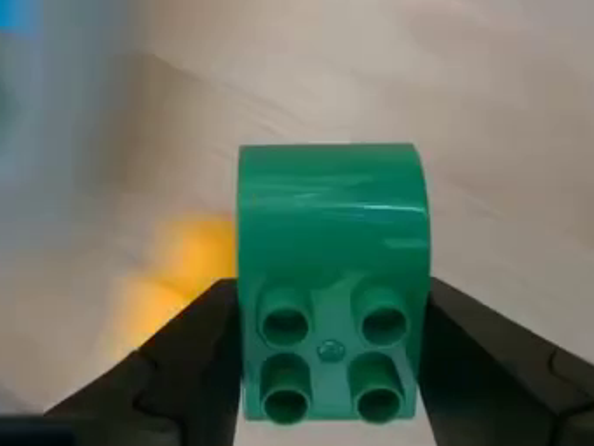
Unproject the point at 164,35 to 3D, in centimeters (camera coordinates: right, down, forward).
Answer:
(-4.6, -6.5, 19.0)

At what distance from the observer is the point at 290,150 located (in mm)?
99

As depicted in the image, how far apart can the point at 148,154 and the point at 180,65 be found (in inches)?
1.33

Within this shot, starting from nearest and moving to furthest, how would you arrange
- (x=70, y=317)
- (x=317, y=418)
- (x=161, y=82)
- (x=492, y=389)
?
(x=492, y=389)
(x=317, y=418)
(x=161, y=82)
(x=70, y=317)

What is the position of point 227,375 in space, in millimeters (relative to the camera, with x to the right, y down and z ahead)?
(-10, 22, 83)

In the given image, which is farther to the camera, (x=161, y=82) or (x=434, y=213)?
(x=161, y=82)

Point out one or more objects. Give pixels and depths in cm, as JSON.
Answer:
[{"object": "green brick", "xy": [331, 281], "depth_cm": 9.2}]

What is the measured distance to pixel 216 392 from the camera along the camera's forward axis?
75 mm

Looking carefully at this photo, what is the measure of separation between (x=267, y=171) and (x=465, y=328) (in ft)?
0.127

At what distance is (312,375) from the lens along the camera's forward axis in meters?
0.097

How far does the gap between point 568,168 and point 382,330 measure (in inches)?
3.34

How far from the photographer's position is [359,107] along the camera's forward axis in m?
0.168

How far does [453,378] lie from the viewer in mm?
84

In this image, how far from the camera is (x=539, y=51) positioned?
14.7 cm

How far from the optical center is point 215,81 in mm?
185

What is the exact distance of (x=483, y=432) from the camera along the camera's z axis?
0.250ft

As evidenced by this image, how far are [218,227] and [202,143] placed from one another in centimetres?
2.9

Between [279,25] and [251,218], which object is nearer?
[251,218]
